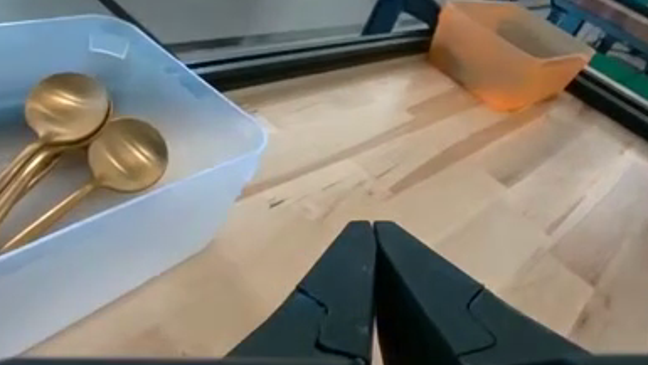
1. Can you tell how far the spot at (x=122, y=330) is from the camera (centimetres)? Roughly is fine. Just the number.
23
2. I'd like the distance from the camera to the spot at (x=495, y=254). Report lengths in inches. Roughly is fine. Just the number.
14
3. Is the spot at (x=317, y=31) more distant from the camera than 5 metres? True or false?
false
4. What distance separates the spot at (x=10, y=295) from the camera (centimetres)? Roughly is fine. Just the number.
18
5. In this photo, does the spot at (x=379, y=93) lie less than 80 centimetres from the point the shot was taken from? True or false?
true
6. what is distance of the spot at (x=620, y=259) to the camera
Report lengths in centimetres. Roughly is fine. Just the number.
41
